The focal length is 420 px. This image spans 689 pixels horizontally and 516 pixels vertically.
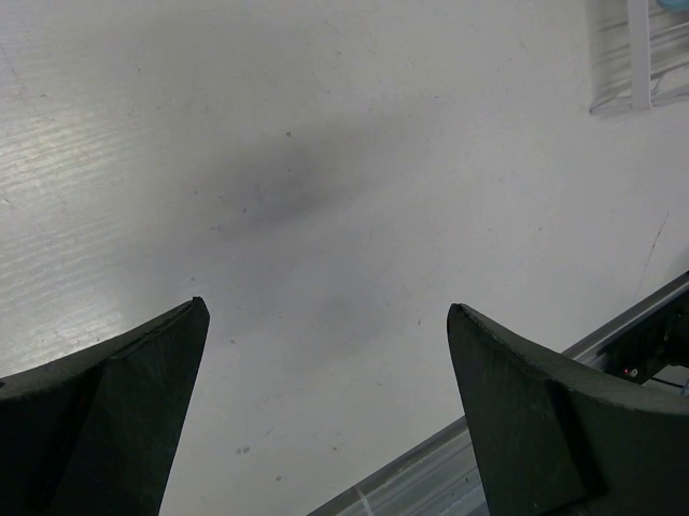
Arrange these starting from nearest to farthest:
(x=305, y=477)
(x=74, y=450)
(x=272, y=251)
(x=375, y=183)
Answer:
(x=74, y=450) < (x=272, y=251) < (x=375, y=183) < (x=305, y=477)

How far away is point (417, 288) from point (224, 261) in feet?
0.502

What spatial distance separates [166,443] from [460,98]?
30.6cm

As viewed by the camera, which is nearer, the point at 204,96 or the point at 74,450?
the point at 74,450

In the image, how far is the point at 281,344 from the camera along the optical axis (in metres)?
0.300

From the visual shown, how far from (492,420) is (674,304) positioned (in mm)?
508

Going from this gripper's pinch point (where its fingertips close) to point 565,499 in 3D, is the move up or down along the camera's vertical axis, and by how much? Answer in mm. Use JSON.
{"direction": "down", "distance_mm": 25}

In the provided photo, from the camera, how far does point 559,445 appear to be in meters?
0.074

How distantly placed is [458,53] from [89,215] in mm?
276

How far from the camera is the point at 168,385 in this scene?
117 mm

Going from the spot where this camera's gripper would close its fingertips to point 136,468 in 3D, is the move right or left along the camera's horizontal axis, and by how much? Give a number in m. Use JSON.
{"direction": "left", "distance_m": 0.043}

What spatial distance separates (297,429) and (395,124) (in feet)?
0.783

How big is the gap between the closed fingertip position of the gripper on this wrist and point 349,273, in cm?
16.3

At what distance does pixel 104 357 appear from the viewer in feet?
0.303

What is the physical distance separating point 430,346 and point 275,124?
8.51 inches

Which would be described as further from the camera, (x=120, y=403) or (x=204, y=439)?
(x=204, y=439)

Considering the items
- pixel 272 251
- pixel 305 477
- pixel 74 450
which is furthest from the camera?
pixel 305 477

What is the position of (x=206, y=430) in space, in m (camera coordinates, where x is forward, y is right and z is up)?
(0.288, -0.094, -0.117)

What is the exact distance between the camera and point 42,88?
0.218 m

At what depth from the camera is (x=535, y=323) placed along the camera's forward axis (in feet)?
1.327

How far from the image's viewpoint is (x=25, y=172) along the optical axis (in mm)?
222

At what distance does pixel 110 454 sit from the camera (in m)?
0.088

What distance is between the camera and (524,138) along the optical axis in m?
0.357

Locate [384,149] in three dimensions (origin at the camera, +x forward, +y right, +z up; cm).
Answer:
(30.5, 3.0, 8.0)

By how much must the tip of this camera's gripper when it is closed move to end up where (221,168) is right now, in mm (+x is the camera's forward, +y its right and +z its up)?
(112, -70, 75)

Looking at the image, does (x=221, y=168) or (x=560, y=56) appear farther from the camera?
(x=560, y=56)

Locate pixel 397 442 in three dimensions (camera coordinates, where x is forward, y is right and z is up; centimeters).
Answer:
(36.1, 4.7, -15.6)
